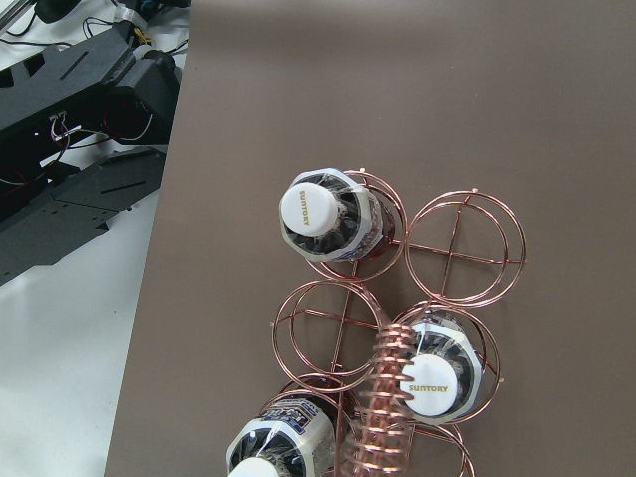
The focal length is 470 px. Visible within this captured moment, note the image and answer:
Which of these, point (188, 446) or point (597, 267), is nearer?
point (597, 267)

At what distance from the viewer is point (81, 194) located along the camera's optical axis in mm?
497

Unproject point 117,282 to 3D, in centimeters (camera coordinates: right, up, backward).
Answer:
(-26.8, -5.9, -62.2)

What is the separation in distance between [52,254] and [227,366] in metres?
0.299

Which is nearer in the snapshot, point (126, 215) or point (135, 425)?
point (135, 425)

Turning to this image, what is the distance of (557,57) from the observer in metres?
0.448

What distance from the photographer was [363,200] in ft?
0.968

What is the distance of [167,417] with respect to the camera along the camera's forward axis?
495 millimetres

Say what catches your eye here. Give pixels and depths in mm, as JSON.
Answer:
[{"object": "coiled handle", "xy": [383, 399], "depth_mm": 258}]

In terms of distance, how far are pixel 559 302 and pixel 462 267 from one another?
0.305 feet

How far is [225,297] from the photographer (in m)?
0.491

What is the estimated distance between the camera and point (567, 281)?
0.434 m

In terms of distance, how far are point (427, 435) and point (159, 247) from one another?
0.336 m

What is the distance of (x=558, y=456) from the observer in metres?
0.426

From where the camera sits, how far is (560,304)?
17.08 inches

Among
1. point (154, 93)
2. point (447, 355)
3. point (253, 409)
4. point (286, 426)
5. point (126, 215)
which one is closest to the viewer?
point (447, 355)

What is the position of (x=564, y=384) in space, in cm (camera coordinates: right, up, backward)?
(22.8, -13.5, -42.9)

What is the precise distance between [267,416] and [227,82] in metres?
0.351
